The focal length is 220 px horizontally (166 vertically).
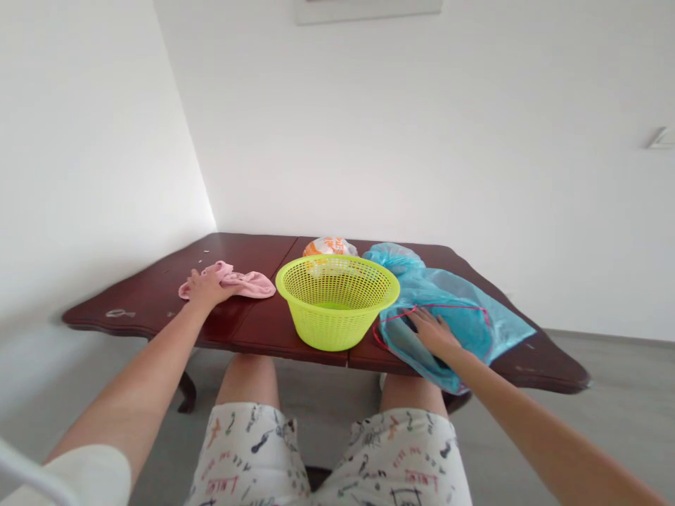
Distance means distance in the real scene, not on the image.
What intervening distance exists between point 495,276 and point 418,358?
3.821ft

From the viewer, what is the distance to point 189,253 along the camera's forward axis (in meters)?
0.985

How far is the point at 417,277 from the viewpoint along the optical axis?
2.374 feet

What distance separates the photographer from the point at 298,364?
1243mm

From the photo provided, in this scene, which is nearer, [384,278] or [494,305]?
[384,278]

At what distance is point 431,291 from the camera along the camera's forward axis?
2.059ft

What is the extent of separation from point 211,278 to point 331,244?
1.442 ft

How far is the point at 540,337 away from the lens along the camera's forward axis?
2.139ft

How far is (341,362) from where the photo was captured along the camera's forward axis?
53.1 centimetres

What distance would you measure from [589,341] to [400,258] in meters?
1.532

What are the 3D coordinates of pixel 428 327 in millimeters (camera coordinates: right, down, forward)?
(226, 252, 590)

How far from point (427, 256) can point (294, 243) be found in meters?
0.692

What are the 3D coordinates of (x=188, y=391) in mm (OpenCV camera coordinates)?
(-659, 813, 906)

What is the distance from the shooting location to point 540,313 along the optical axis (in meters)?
1.423

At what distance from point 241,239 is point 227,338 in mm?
810

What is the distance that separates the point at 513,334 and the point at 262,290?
69.9 cm

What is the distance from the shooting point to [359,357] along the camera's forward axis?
1.731 feet

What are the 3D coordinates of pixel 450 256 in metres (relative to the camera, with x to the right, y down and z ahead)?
(0.547, 0.024, 1.153)

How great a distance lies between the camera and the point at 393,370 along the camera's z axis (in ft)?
1.768
